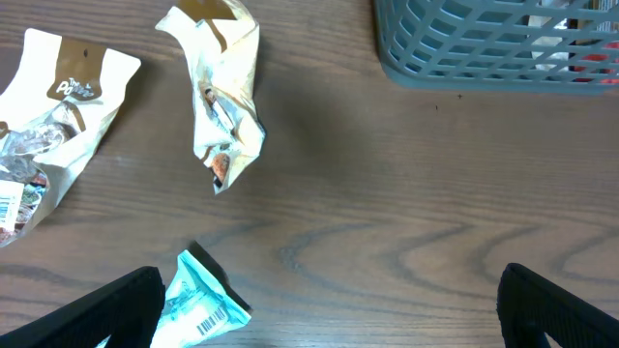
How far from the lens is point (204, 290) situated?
278 millimetres

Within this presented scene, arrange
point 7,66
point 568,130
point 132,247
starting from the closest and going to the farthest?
point 132,247 → point 7,66 → point 568,130

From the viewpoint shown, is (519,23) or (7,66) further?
(7,66)

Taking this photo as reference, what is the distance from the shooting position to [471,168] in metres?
0.366

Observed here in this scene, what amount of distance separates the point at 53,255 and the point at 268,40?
31.8 cm

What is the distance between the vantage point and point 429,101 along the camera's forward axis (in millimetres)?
384

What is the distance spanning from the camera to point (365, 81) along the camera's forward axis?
38.1 centimetres

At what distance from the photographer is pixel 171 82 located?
351 millimetres

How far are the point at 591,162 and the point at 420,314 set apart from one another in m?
0.296

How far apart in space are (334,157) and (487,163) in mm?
185

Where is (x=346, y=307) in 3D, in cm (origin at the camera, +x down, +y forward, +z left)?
(13.2, 30.9, -3.4)

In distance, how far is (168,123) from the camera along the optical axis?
1.107 ft

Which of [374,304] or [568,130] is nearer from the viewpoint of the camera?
[374,304]

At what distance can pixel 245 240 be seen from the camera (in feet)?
1.032

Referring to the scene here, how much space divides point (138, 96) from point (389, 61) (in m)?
0.281

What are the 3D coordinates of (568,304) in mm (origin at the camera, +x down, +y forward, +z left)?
(29, 69, -57)

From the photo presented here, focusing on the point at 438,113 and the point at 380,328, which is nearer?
the point at 380,328

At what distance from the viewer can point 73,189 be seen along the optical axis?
0.308m

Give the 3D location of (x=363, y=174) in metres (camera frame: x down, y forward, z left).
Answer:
(0.000, 0.348, -0.057)

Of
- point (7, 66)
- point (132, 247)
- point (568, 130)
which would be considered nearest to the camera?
point (132, 247)

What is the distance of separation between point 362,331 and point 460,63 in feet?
0.940

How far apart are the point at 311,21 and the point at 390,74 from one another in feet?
0.394

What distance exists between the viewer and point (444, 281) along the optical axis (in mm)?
327
